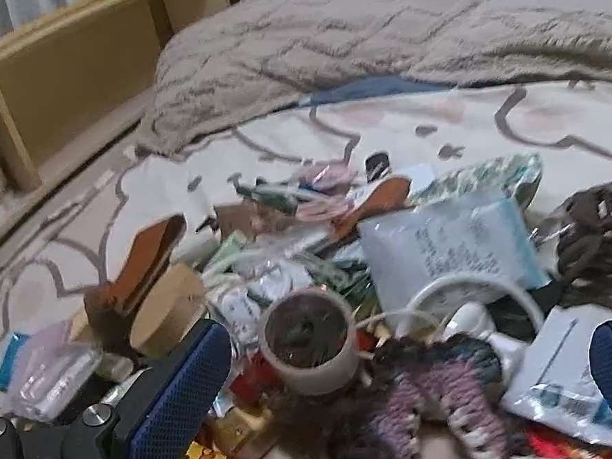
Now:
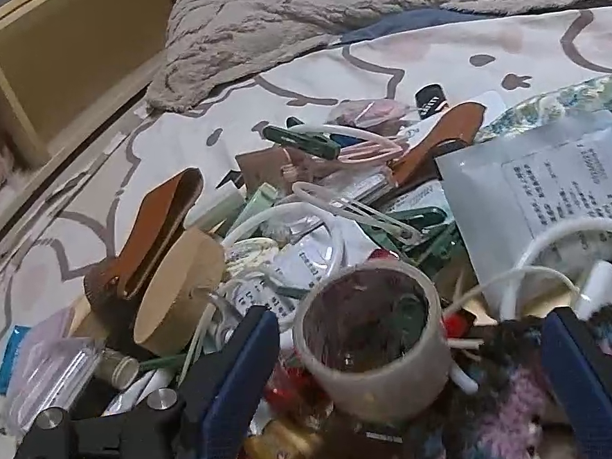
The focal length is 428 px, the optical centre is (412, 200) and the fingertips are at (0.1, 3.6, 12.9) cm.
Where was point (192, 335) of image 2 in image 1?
[177, 342]
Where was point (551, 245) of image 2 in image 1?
[437, 290]
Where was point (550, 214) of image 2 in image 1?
[439, 267]
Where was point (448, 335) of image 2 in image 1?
[359, 349]
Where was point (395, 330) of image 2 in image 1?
[323, 338]
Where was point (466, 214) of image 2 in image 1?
[376, 265]
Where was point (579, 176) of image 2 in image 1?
[467, 240]
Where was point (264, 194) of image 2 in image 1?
[234, 240]
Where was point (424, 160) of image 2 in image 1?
[357, 222]
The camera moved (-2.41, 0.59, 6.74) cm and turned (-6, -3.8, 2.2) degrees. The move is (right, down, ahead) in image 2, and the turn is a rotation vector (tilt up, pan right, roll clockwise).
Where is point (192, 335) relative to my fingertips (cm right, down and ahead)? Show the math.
In image 1: (177, 342)
Lens distortion: too large to triangulate
Depth ≈ 16.0 cm
Right of the camera ≈ -9.5 cm
Down from the camera ≈ 5.8 cm
Offset = (right, down, depth) - fingertips = (-9.5, 5.8, 16.0) - (0.1, 3.6, 12.9) = (-9.6, 2.2, 3.1) cm
Between the fingers? no
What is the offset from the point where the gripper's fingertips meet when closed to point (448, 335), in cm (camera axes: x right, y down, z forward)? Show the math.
In image 1: (359, 349)
Lens distortion: too large to triangulate
Depth ≈ 14.6 cm
Right of the camera ≈ 1.3 cm
Down from the camera ≈ 4.8 cm
Offset = (right, down, depth) - fingertips = (1.3, 4.8, 14.6) - (0.1, 3.6, 12.9) = (1.2, 1.2, 1.7) cm
Between the fingers? maybe
